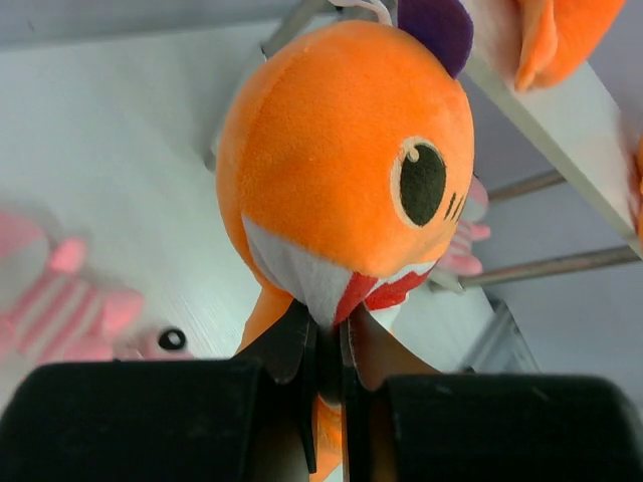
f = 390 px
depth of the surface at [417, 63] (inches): 4.3
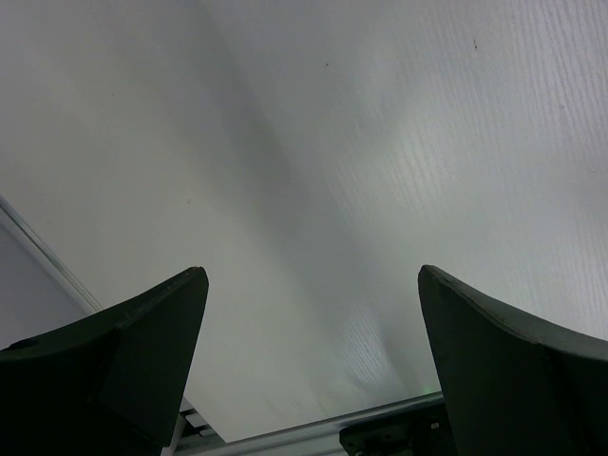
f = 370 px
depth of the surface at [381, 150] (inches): 9.5
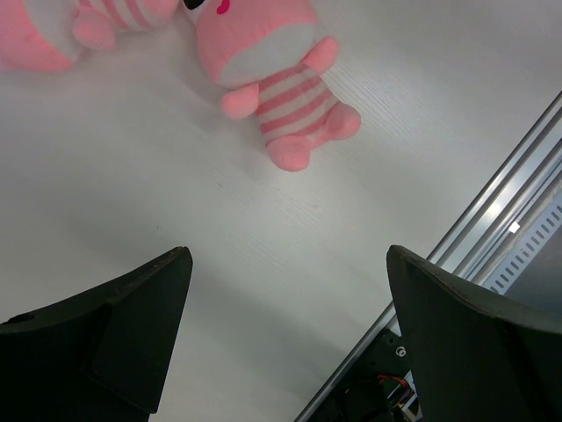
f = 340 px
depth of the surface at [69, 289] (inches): 15.3
